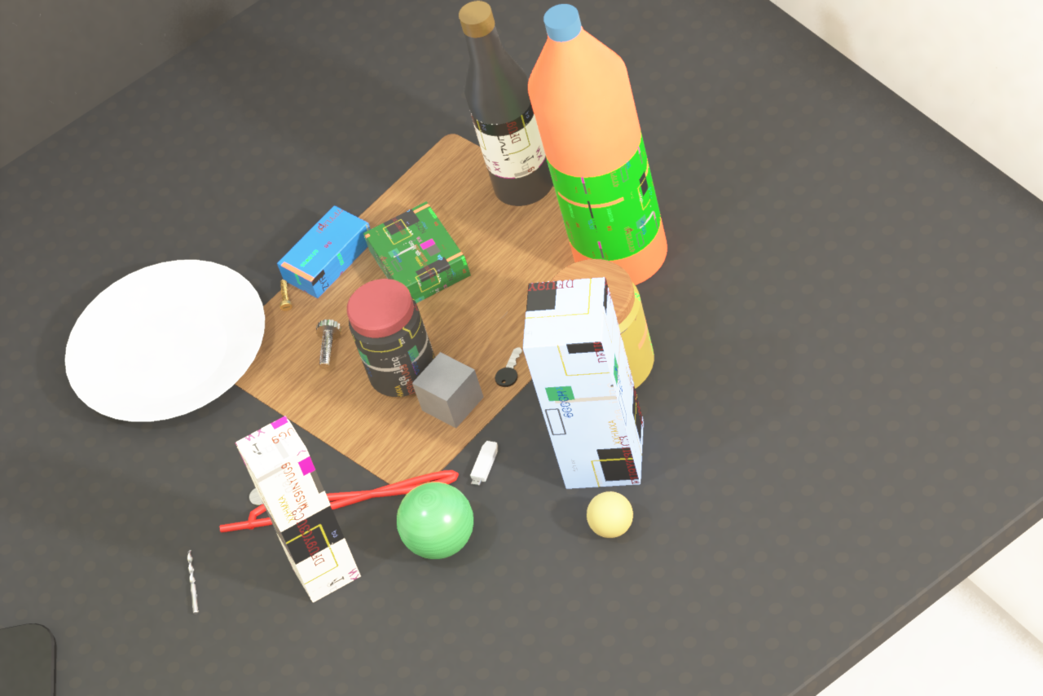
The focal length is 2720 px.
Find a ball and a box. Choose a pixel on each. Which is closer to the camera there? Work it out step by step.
Ball: at (434, 520), depth ≈ 232.4 cm
Box: at (417, 252), depth ≈ 256.4 cm
Depths: 232.4 < 256.4
Closer to the camera: ball
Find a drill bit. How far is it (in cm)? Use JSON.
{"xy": [192, 584], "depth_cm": 240.1}
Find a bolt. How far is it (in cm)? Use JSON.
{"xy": [327, 336], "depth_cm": 253.6}
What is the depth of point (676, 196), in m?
2.585
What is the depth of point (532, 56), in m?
2.742
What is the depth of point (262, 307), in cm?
256.5
